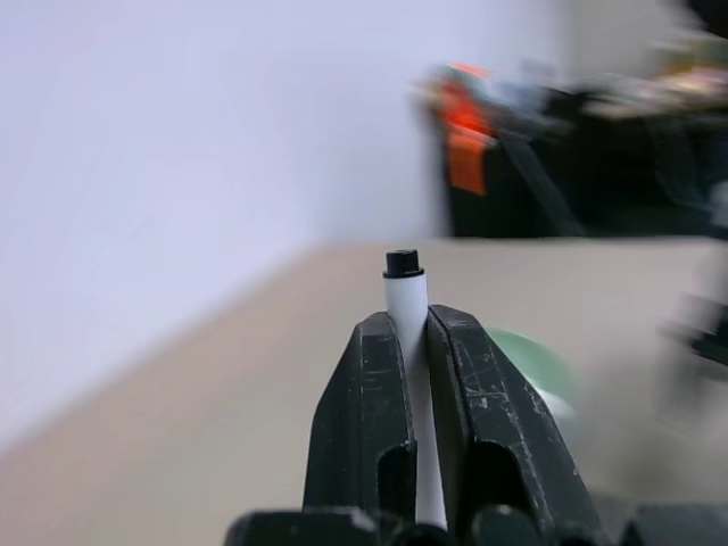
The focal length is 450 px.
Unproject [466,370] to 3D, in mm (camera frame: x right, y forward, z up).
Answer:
(16, 71, -15)

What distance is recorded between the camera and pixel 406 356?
0.302 ft

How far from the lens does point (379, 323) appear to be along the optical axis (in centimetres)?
8.8

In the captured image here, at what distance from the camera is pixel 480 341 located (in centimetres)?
7.8

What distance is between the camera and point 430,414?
9.2 centimetres

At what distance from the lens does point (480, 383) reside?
0.223ft

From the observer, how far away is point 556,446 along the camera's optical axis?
61 mm

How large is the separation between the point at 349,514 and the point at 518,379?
0.111 ft

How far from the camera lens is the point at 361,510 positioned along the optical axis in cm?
5.6

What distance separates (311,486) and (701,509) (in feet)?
0.152

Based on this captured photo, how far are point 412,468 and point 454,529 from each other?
0.013m

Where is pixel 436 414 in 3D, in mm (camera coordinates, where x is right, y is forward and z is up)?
(13, 82, -26)

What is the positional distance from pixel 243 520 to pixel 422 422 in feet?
0.162

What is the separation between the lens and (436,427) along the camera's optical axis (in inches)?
3.15

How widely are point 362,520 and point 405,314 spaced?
0.048 m

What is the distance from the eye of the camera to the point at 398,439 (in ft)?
0.198

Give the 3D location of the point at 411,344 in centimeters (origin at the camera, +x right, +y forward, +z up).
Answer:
(0.9, 9.2, -1.4)
